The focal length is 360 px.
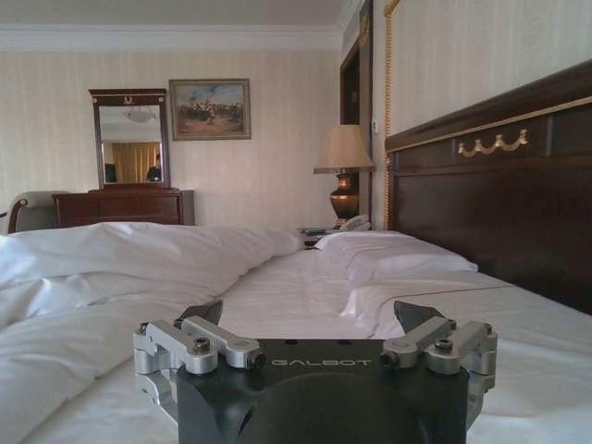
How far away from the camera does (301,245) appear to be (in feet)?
6.207

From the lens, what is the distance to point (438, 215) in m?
1.463

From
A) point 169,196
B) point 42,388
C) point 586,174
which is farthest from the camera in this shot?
point 169,196

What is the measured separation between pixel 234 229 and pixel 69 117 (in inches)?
126.73

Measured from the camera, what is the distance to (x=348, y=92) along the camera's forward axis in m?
3.498

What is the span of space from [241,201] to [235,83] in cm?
117.4

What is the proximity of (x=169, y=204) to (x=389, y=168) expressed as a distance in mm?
2081

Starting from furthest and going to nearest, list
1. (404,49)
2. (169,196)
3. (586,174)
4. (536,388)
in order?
(169,196), (404,49), (586,174), (536,388)

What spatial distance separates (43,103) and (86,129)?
1.544ft

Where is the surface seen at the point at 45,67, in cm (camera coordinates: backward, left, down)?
(-350.7, 240.5, -153.8)

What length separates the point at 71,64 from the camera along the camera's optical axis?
351.3 centimetres

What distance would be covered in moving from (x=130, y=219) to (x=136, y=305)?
8.884ft

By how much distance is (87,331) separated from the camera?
2.172 feet

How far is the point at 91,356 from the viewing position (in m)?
0.659

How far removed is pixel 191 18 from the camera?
329.6 cm

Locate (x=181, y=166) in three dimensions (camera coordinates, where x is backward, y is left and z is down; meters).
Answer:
(-3.677, 1.118, -0.600)

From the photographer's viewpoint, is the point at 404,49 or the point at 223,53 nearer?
the point at 404,49

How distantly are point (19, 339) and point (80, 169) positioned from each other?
140.51 inches

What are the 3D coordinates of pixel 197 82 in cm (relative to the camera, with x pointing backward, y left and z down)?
(-357.5, 93.4, -141.2)

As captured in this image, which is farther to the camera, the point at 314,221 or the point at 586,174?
the point at 314,221

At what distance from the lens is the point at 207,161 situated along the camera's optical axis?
368.3cm

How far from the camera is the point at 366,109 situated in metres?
2.630

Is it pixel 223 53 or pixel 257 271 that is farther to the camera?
pixel 223 53
